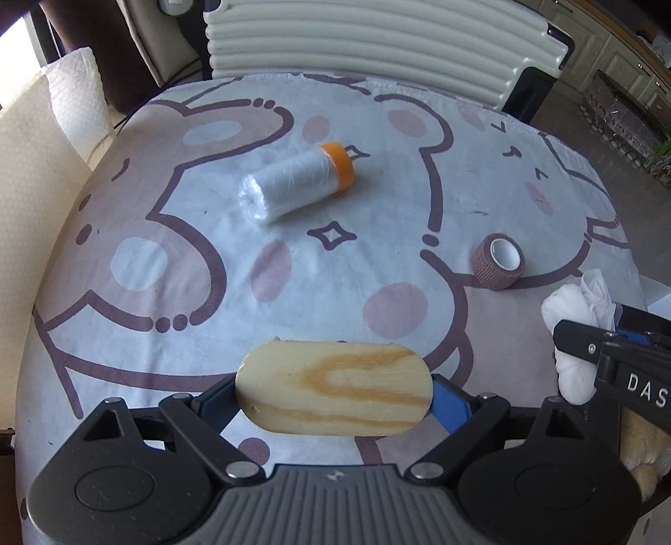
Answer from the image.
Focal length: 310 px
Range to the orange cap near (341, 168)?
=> 0.227m or so.
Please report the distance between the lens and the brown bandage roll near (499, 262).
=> Close to 0.224m.
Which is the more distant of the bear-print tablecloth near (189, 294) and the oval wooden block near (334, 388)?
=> Looks like the bear-print tablecloth.
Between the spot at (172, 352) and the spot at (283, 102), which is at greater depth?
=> The spot at (283, 102), by depth.
